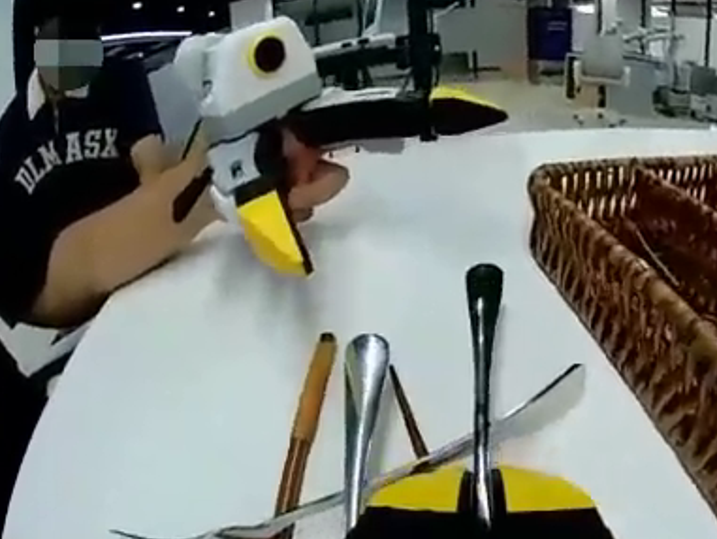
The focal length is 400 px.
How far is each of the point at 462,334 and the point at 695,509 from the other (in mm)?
132

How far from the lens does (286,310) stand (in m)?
0.237

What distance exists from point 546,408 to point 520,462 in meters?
0.028

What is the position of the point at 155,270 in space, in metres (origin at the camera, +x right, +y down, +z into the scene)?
(-0.194, -0.002, 0.338)

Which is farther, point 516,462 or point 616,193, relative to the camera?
point 616,193

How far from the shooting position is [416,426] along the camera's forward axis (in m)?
0.147

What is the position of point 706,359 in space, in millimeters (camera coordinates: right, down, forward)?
(101, 27, 82)

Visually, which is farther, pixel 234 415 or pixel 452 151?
pixel 452 151

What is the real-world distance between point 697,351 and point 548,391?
2.57 inches

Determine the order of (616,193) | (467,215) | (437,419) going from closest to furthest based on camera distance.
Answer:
(437,419), (616,193), (467,215)

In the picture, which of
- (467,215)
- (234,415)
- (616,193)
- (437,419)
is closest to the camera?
(437,419)

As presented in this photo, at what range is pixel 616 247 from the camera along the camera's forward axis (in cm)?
13.1

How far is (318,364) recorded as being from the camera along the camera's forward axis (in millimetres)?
183

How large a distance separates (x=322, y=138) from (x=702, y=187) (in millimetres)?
285

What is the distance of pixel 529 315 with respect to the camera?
18.6cm

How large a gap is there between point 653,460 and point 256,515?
0.491ft

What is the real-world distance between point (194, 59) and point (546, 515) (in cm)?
27.5

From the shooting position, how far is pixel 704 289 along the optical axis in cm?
15.4

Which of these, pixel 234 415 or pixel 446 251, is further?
pixel 446 251

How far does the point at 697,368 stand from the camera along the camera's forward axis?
0.087 metres

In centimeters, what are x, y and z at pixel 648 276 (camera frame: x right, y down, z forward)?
(10.0, 0.1, 11.2)

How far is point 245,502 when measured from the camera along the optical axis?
132mm

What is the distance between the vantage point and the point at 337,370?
18.4cm
